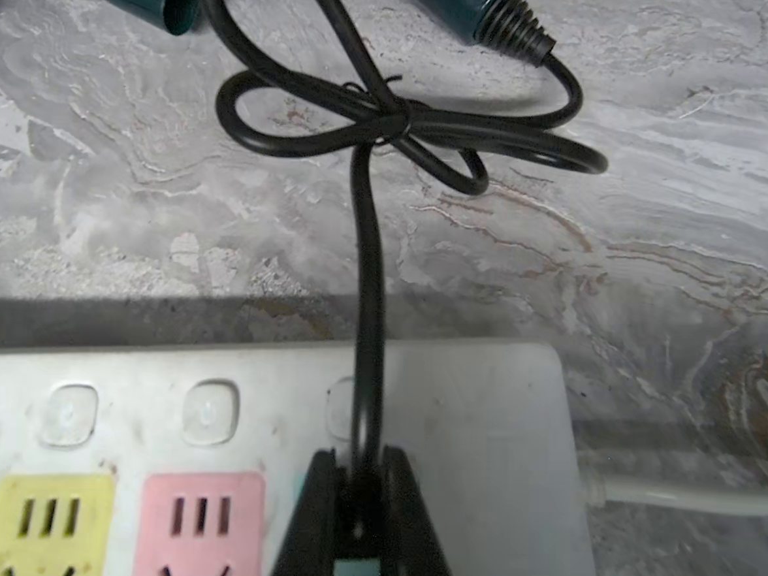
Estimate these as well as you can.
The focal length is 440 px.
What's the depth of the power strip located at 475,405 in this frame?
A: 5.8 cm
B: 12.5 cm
B
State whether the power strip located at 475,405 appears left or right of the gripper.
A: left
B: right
B
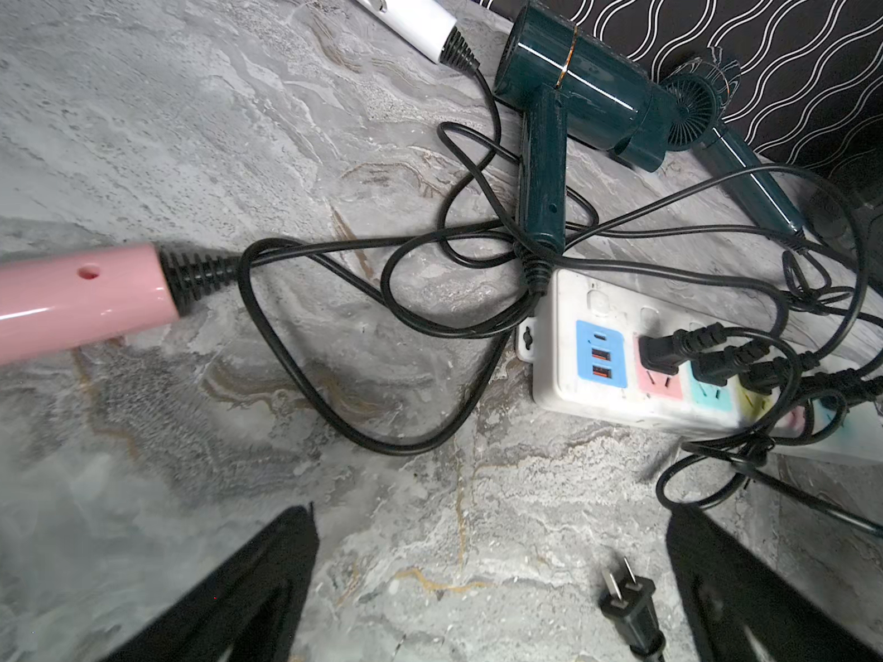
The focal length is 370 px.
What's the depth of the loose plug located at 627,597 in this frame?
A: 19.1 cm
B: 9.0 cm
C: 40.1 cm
A
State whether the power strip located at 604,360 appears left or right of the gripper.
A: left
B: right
B
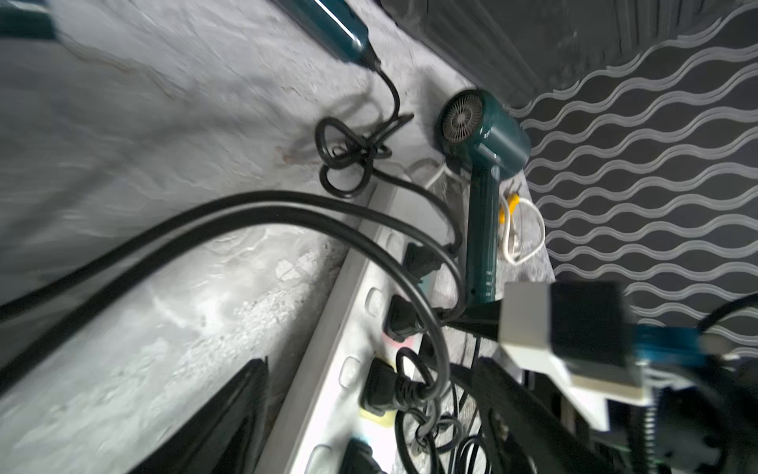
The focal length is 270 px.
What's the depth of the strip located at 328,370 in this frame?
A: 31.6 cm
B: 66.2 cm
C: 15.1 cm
C
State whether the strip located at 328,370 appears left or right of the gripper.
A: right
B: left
B
